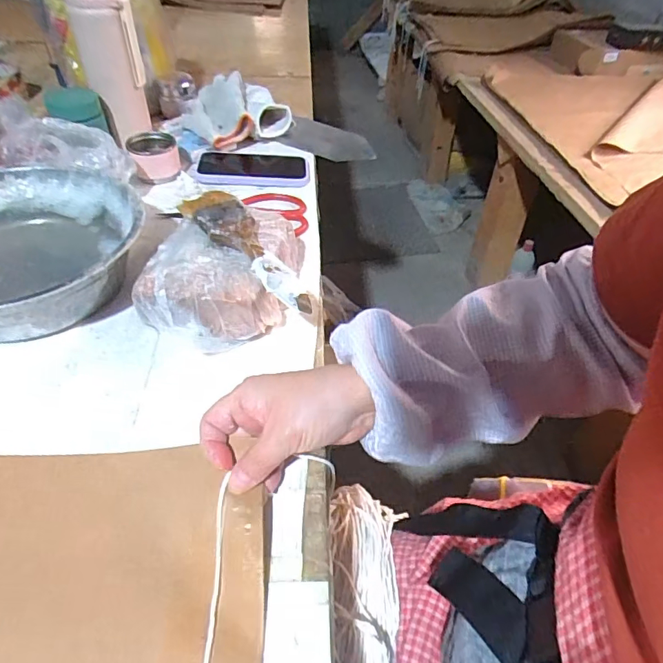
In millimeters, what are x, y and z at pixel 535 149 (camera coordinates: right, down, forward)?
(479, -427, 1113)

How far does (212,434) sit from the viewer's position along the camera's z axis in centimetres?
32.6

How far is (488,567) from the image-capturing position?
1.026 feet

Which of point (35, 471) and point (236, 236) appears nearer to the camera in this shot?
point (35, 471)

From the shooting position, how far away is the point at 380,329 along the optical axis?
0.318m

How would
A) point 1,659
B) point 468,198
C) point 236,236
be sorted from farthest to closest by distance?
point 468,198
point 236,236
point 1,659

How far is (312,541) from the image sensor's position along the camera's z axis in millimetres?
321

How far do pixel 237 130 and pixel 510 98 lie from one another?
3.352 feet

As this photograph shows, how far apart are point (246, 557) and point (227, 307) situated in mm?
200

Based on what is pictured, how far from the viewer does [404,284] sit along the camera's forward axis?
5.782 feet

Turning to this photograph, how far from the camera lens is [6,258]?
1.555 ft

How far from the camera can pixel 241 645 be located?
0.269m

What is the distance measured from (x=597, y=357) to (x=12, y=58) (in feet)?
4.350

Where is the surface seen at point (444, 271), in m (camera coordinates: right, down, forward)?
(0.427, -0.227, 1.786)

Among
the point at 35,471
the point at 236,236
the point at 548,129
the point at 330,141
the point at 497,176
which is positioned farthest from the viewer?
the point at 497,176

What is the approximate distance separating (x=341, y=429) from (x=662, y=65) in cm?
188.3

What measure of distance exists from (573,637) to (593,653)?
0.59 inches

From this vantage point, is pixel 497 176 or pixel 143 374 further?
pixel 497 176

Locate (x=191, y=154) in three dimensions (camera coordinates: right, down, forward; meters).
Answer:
(-0.204, -0.259, 0.692)

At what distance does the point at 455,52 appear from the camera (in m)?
1.599

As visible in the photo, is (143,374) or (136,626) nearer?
(136,626)

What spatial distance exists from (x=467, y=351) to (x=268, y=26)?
1440mm

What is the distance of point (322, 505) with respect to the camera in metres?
0.338
